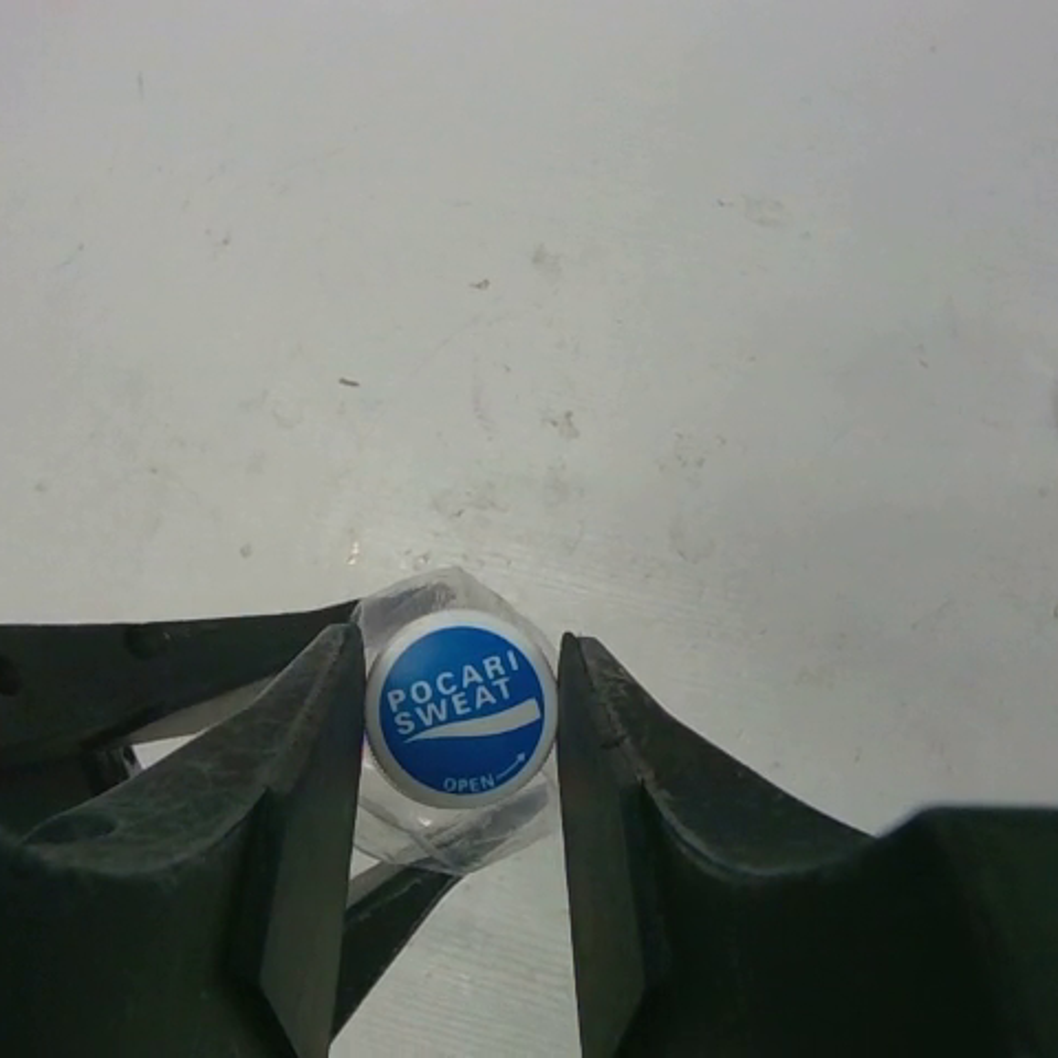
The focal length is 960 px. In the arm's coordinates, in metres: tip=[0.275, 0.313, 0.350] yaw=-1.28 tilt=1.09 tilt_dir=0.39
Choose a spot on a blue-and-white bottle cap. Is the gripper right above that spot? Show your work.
Blue-and-white bottle cap: at (459, 682)
Where the gripper would land: (456, 644)
Error right in the image ≈ 0.002 m
Error up in the image ≈ -0.007 m
Image right, in the arm's axes = (cos(yaw), sin(yaw)) = (cos(-1.28), sin(-1.28)) = (0.287, -0.958)
Image up, in the arm's axes = (-sin(yaw), cos(yaw)) = (0.958, 0.287)
Move = error right × image right + error up × image up = 0.002 × (0.287, -0.958) + (-0.007) × (0.958, 0.287) = (-0.006, -0.004) m
New position = tip + move = (0.275, 0.313) + (-0.006, -0.004) = (0.269, 0.309) m
Distance to move = √((-0.006)² + (-0.004)²) = 0.007 m
Lined up (within 0.02 m)? 0.007 < 0.02, so yes
